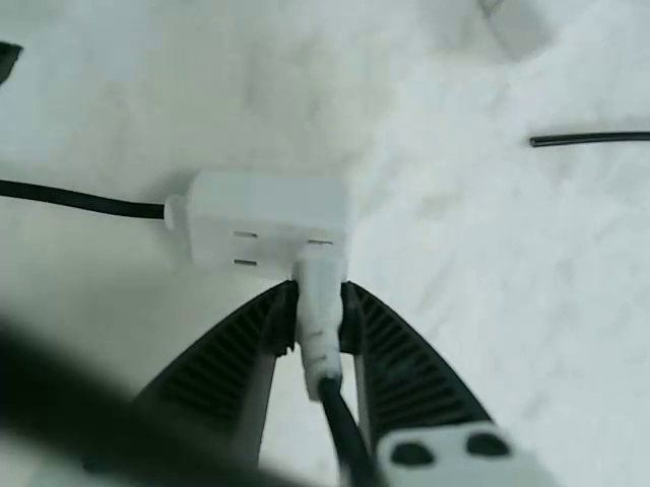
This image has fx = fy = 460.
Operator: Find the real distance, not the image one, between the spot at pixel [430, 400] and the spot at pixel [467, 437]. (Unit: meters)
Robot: 0.013
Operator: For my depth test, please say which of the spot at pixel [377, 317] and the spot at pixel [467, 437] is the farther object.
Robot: spot at pixel [377, 317]
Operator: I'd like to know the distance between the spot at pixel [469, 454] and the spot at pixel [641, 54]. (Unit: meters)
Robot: 0.160
